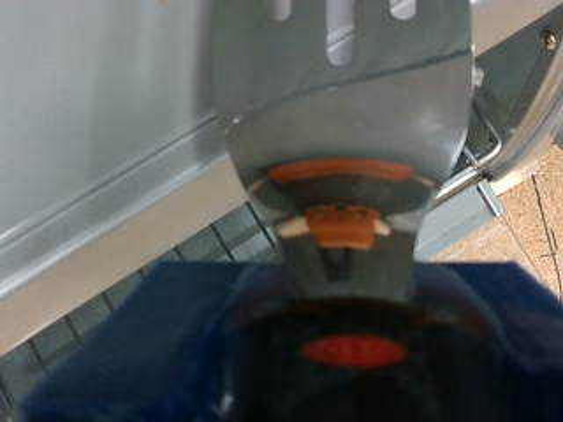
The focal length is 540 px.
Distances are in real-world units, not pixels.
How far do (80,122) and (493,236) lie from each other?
0.297m

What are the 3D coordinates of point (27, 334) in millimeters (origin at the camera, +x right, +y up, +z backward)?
(-67, -32, -139)

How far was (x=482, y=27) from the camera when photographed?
0.460ft

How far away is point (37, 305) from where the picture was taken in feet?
0.431

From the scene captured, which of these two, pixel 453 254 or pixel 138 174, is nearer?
pixel 138 174

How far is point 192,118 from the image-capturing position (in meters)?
0.124

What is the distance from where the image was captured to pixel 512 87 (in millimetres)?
215

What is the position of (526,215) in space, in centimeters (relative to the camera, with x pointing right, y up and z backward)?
(15.8, -0.4, -36.2)

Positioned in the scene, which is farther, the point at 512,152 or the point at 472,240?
the point at 472,240

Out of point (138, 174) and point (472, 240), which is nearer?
point (138, 174)

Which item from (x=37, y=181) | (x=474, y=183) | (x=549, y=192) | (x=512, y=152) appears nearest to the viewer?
(x=37, y=181)

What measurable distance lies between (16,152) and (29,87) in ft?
0.050

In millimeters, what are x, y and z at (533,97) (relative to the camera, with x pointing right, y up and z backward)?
(94, 43, -209)

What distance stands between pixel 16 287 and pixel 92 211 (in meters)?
0.024

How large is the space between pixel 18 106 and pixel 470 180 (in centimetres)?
22.9

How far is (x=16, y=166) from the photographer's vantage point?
0.123 metres

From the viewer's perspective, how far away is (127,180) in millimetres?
124

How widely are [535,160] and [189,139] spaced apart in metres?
0.232

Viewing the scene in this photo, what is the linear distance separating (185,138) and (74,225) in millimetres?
32

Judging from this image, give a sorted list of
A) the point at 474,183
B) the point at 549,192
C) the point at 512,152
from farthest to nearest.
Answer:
the point at 549,192 → the point at 474,183 → the point at 512,152

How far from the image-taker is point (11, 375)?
226 mm

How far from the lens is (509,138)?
239 mm

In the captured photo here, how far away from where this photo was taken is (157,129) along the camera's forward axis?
12.3 cm
